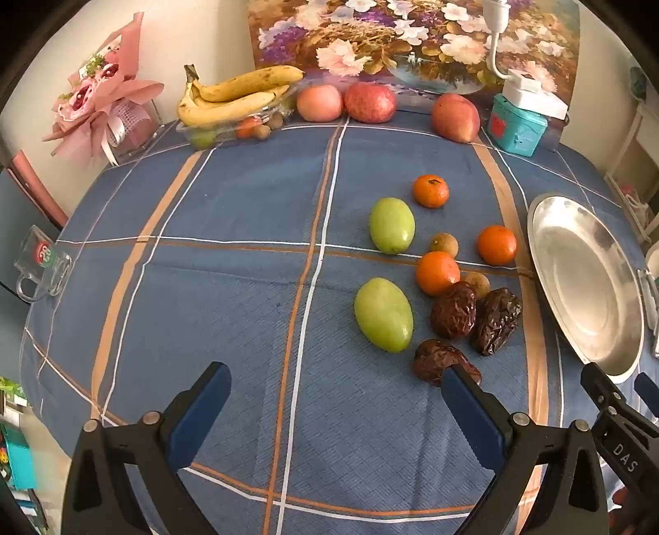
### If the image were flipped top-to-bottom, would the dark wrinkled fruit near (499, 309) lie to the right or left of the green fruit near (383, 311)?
Right.

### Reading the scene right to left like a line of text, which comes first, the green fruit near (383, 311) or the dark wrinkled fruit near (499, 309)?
The dark wrinkled fruit.

